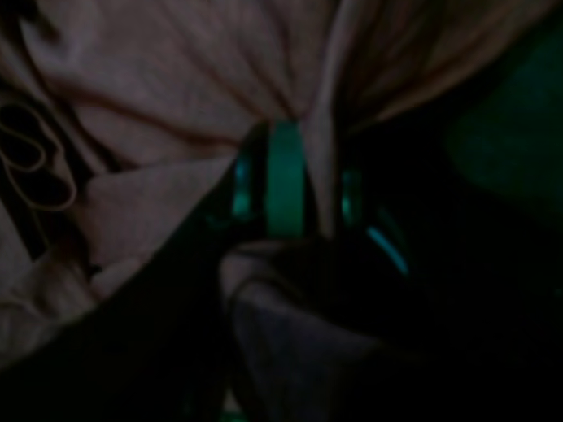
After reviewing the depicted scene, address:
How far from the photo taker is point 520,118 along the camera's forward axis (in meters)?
0.080

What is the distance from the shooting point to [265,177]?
0.088m

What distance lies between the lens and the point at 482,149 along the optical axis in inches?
3.37

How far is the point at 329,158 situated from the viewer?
87 mm

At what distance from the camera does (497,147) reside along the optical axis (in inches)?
3.31

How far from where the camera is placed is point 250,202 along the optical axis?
0.276 ft
